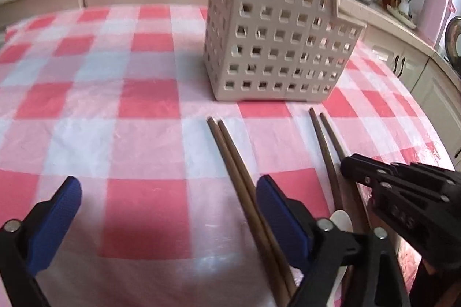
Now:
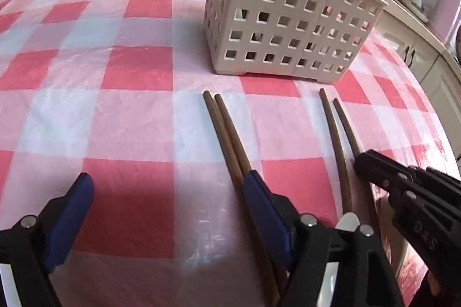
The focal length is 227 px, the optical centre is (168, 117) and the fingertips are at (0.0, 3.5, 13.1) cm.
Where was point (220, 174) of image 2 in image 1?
[225, 187]
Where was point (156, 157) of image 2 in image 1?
[171, 176]
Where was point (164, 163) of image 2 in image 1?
[178, 180]
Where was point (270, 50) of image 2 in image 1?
[263, 79]
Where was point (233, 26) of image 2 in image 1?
[230, 61]
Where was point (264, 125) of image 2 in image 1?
[261, 144]
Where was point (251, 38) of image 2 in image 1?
[246, 69]
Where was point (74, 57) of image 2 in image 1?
[89, 90]
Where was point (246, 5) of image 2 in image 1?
[241, 42]
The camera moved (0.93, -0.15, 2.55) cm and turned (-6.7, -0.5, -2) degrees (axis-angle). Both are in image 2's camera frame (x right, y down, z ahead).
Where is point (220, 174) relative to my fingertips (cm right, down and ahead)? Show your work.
Same point in image 1: (225, 187)
Lens distortion: too large to triangulate
Depth ≈ 13.2 cm
Right of the camera ≈ 3.1 cm
Down from the camera ≈ 3.5 cm
Offset = (right, down, depth) − fingertips = (3.1, 3.5, 13.2) − (0.0, 3.5, 13.1) = (3.1, 0.0, 0.1) cm
Between the fingers? maybe
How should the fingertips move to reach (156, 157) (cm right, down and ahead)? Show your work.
Same point in image 1: (171, 176)
Lens distortion: small
With the camera's turn undone = (171, 176) rotated by (6.7, 0.5, 2) degrees = (171, 148)
Shift in x = 171 − 156 = 15 px
Pixels from centre = 171 − 168 = 3 px
Depth = (focal length × move right − pixels from centre × move ahead) ÷ shift = (227 × 0.93 − 3 × 2.55) ÷ 15 = (211.11 − 7.65) ÷ 15 = 203.46 ÷ 15 = 13.6 cm
Right of the camera = (x − centre x) × depth ÷ focal length = (156 − 168) × 13.6 ÷ 227 = -0.7 cm
Down from the camera = (y − centre y) × depth ÷ focal length = (157 − 117) × 13.6 ÷ 227 = 2.4 cm
Offset = (right, down, depth) − fingertips = (-0.7, 2.4, 13.6) − (0.0, 3.5, 13.1) = (-0.7, -1.1, 0.5) cm
Between the fingers? maybe
